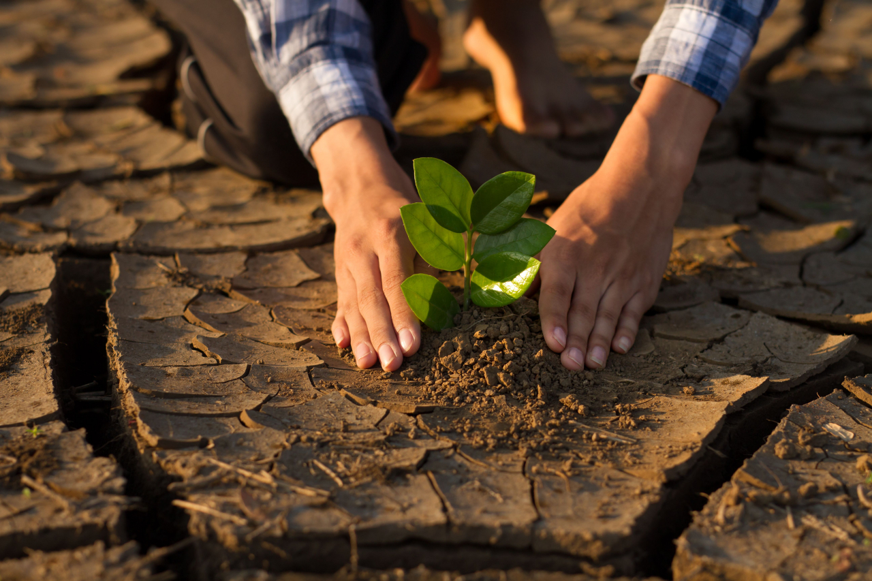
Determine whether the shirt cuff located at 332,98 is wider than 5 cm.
yes
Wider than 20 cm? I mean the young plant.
no
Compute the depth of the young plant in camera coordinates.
79.4 cm
